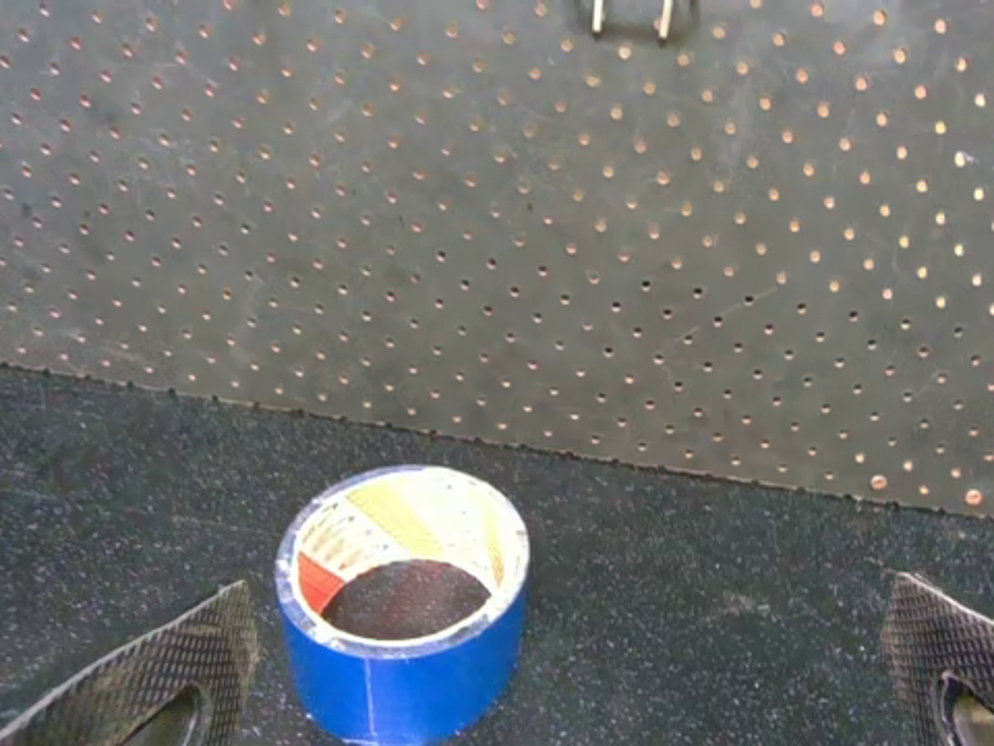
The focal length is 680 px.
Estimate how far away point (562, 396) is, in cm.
36.5
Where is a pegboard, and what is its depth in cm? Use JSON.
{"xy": [808, 247], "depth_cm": 31.9}
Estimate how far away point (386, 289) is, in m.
0.351
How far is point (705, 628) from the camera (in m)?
0.286
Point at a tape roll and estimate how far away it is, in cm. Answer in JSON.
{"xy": [390, 691], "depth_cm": 21.1}
